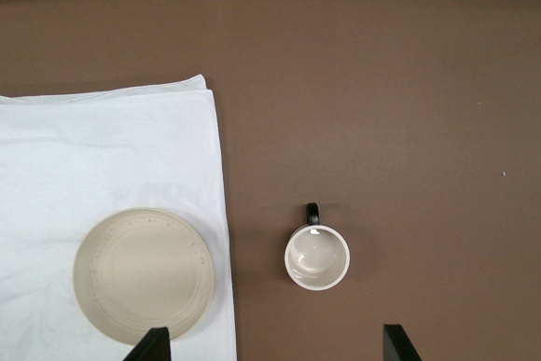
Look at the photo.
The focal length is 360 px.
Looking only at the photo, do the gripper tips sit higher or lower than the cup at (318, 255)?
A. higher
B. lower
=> B
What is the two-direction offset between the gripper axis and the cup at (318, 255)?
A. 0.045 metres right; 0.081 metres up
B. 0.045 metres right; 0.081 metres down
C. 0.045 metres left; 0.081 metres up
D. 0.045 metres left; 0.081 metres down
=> B
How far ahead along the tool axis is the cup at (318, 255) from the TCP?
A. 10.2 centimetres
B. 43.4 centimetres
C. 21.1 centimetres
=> B
